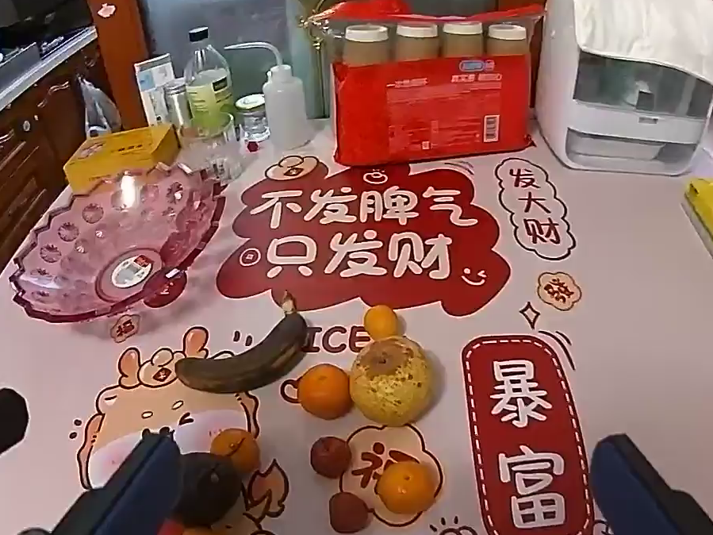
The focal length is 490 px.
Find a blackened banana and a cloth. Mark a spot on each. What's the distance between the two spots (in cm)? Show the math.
Blackened banana: pixel (247, 371), depth: about 40.3 cm
Cloth: pixel (630, 16), depth: about 47.8 cm
Difference in the image plane: about 59.3 cm
Depth difference = 47.8 - 40.3 = 7.5 cm
Total distance = sqrt(difference in the image plane^2 + depth difference^2) = sqrt(59.3^2 + 7.5^2) = 59.8 cm
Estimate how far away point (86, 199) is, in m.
0.55
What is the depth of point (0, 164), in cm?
117.8
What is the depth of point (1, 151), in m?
1.18
